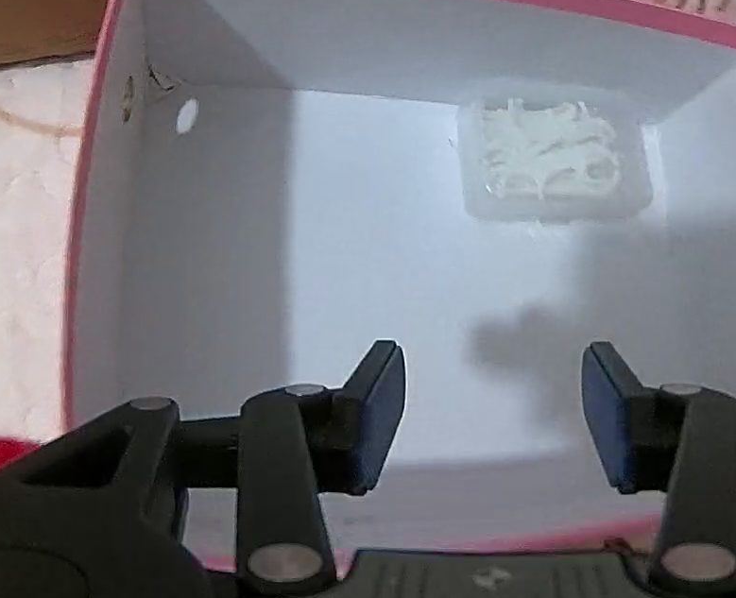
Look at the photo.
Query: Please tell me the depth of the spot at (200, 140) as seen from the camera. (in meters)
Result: ~0.317 m
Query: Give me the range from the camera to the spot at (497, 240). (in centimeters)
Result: ~34.0 cm
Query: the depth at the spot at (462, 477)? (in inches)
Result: ~12.3 in
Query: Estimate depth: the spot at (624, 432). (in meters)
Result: ~0.107 m
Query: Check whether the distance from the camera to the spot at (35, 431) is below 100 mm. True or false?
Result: False
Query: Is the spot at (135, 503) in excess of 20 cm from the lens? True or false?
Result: False
